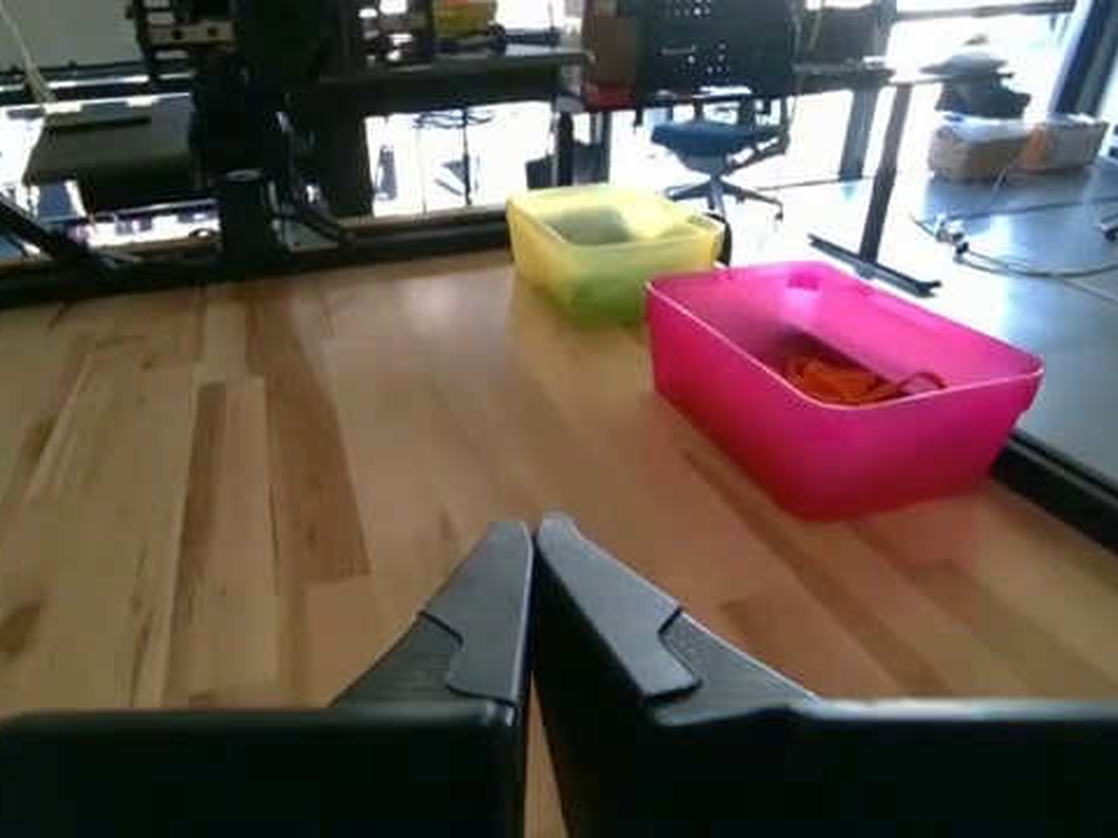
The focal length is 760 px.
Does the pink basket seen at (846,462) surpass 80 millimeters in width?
yes
